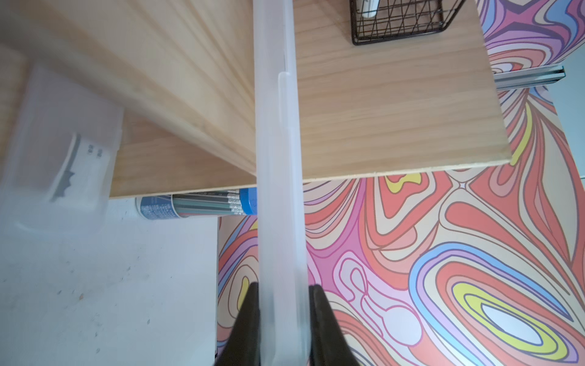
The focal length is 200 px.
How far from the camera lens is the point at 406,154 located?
0.606 feet

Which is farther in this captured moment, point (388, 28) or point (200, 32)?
point (388, 28)

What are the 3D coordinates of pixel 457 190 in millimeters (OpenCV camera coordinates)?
(435, 27, 541)

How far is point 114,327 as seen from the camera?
29.8cm

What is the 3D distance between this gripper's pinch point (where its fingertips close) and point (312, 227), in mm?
511

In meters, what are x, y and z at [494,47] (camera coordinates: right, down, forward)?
(0.465, -0.288, 0.473)

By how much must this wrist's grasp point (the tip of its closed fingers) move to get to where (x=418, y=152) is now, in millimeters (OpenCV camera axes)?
(112, -74, 88)

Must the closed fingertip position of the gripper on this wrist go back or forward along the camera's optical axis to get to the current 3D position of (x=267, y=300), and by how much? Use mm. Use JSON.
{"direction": "back", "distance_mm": 24}

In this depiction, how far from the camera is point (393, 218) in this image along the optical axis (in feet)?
1.835

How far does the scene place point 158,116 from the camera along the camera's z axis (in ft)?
0.231

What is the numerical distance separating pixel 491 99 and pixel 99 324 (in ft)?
1.700

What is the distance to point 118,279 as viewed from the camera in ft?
1.017

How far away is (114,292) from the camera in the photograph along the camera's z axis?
0.302 metres

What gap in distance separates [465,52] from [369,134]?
113 millimetres

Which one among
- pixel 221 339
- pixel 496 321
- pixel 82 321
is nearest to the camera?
pixel 82 321

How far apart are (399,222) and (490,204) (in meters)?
0.223

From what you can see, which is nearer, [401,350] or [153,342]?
[153,342]

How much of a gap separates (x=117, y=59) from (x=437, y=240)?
2.161 feet

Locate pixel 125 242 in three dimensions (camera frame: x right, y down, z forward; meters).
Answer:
(-0.267, 0.093, 0.325)

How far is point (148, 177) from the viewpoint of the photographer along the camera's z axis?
235 millimetres

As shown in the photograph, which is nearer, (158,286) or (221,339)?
(158,286)

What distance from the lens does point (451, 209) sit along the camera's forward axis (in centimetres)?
53.6

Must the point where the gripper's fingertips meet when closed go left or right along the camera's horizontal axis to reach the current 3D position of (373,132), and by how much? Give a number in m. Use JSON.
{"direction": "right", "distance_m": 0.075}

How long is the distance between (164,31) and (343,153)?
159mm

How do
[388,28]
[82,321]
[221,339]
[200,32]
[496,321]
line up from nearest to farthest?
[200,32] → [388,28] → [82,321] → [496,321] → [221,339]

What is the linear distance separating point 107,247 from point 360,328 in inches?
22.47

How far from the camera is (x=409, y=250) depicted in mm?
538
